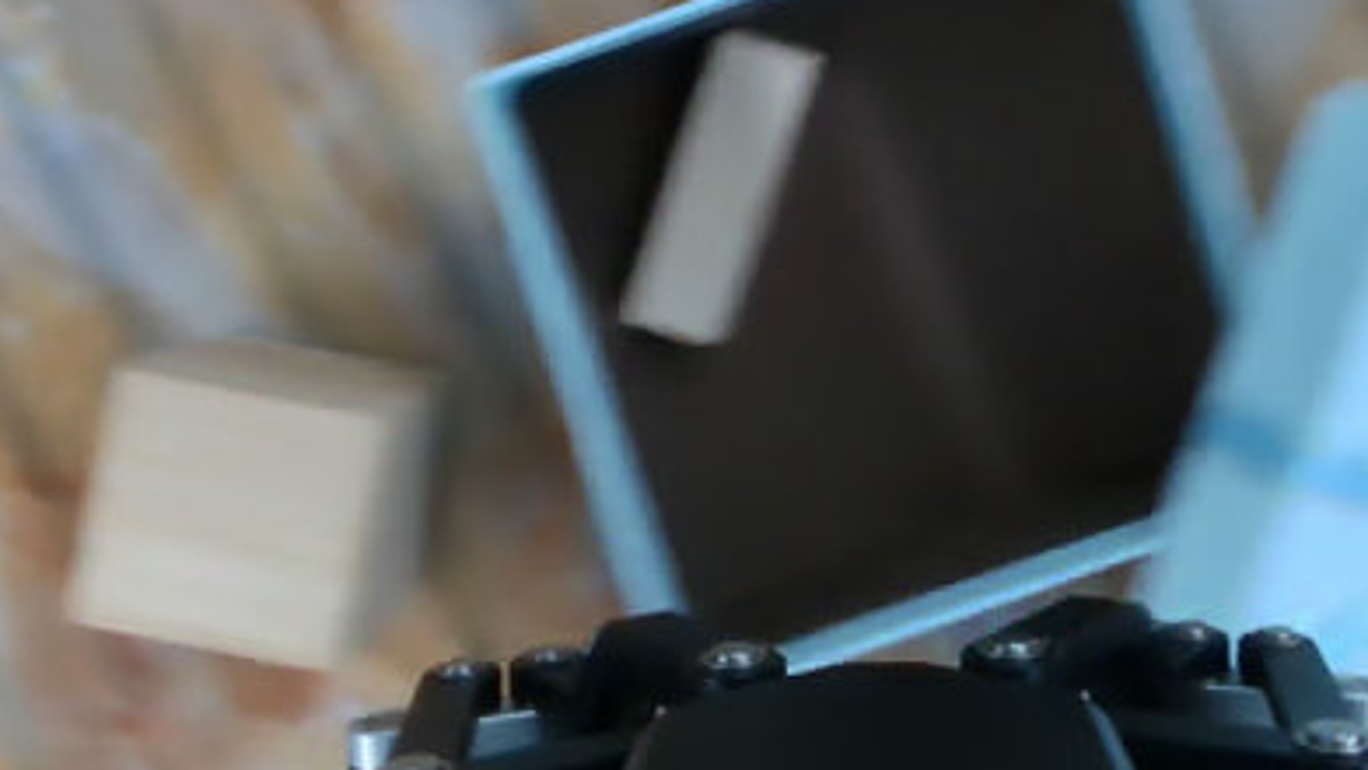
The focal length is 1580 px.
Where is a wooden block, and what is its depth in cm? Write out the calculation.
Location: (253, 519)
Edge pixels: (230, 651), (285, 348)
Span in pixels = sqrt((285 - 230)^2 + (651 - 348)^2) = 308 px
Actual span: about 7.2 cm
Depth = focal length * actual span / span in pixels = 1580 * 7.2 / 308 = 36.9 cm
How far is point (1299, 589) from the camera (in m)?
0.323
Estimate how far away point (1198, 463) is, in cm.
33.3
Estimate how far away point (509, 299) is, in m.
0.407
